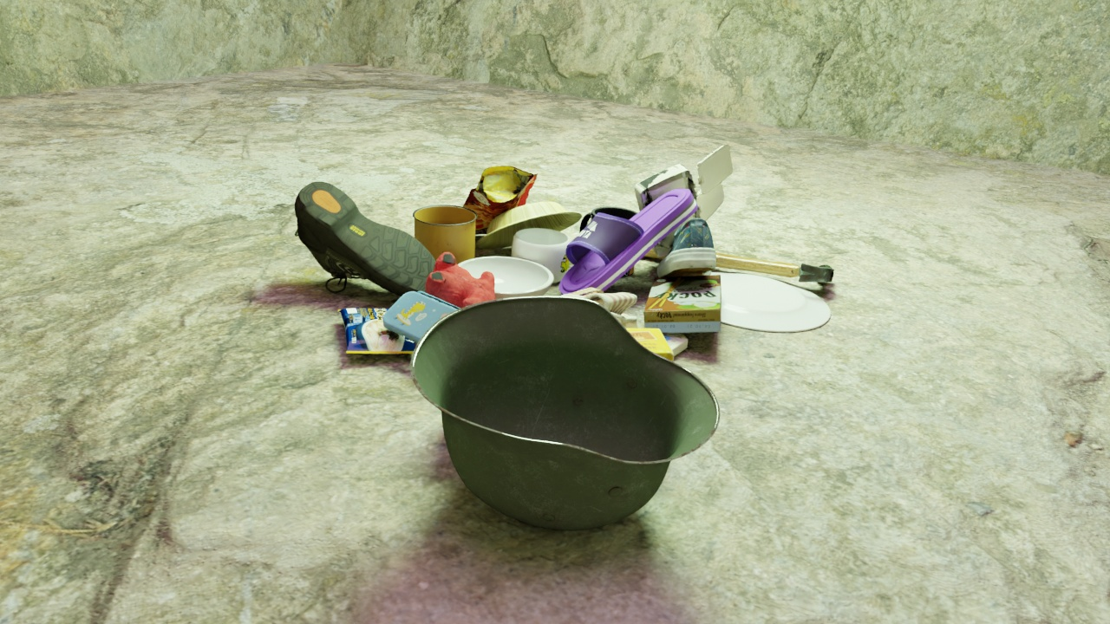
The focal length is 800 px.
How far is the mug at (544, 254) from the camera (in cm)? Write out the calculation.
Edge pixels: (511, 255), (565, 255)
Actual size across the view ≈ 8.7 cm
Size in pixels = 565 − 511 = 54 px
Depth = focal length × actual size ÷ size in pixels = 800 × 8.7 ÷ 54 = 128.9 cm
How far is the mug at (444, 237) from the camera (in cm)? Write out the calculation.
Edge pixels: (413, 233), (475, 233)
Actual size across the view ≈ 10.0 cm
Size in pixels = 475 − 413 = 62 px
Depth = focal length × actual size ÷ size in pixels = 800 × 10.0 ÷ 62 = 129.0 cm
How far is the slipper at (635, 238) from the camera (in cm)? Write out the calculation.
Edge pixels: (560, 293), (681, 188)
Actual size across the view ≈ 24.5 cm
Size in pixels = √((681 − 560)² + (293 − 188)²) = 160 px
Depth = focal length × actual size ÷ size in pixels = 800 × 24.5 ÷ 160 = 122.5 cm
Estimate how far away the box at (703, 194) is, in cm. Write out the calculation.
Edge pixels: (638, 207), (733, 169)
Actual size across the view ≈ 17.2 cm
Size in pixels = √((733 − 638)² + (207 − 169)²) = 102 px
Depth = focal length × actual size ÷ size in pixels = 800 × 17.2 ÷ 102 = 134.9 cm
